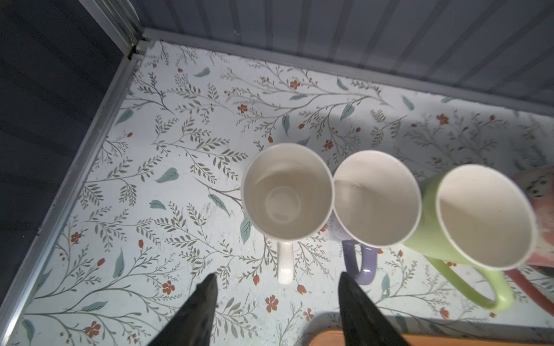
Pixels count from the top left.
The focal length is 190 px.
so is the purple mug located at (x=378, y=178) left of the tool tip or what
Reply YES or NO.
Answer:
NO
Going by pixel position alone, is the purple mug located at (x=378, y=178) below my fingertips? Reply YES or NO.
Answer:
NO
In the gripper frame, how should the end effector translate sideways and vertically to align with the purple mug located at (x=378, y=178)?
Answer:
right 12.2cm, then down 2.1cm
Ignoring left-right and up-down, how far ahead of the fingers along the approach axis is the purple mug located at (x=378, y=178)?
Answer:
about 14.2cm
